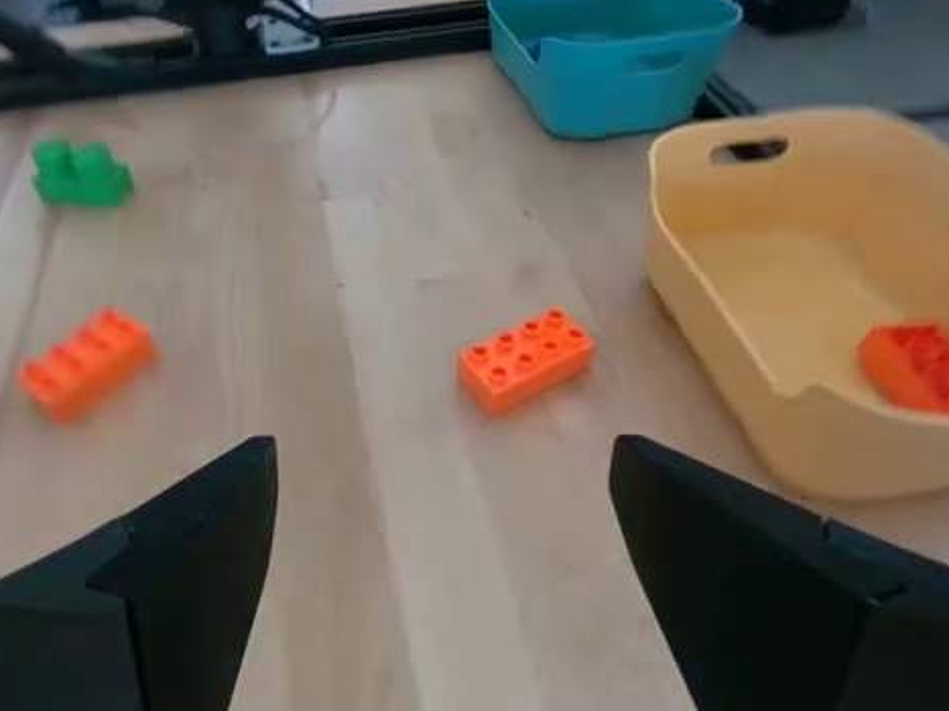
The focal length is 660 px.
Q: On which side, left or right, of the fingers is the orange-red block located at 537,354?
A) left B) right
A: B
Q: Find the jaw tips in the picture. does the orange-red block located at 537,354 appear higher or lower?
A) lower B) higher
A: B
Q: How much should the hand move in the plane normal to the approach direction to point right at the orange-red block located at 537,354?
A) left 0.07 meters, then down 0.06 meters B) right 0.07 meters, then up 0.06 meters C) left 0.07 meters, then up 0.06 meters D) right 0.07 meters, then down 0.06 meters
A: D
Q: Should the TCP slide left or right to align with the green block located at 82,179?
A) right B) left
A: B
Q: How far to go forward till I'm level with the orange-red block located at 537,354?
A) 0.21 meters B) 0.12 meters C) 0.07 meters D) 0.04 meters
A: A
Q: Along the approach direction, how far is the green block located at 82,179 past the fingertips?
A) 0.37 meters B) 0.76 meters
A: A
